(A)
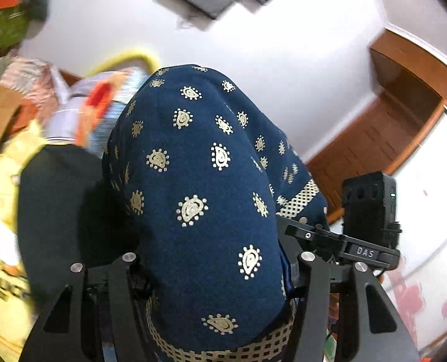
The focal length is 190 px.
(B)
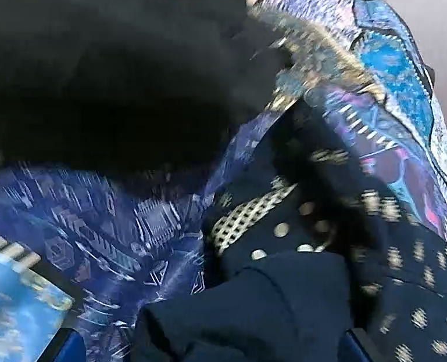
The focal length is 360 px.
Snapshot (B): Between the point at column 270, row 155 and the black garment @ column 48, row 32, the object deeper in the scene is the point at column 270, row 155.
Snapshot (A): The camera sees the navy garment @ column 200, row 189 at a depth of 0.08 metres.
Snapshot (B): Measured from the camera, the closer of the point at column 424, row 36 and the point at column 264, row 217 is the point at column 264, row 217.
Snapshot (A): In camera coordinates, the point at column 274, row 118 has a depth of 1.70 metres.
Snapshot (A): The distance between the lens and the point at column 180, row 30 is 0.90 metres.
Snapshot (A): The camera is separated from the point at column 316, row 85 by 1.47 metres.
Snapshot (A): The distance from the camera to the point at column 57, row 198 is 0.18 metres.
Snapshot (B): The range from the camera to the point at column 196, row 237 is 0.19 metres.
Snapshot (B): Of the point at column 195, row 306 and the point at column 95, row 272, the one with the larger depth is the point at column 95, row 272.
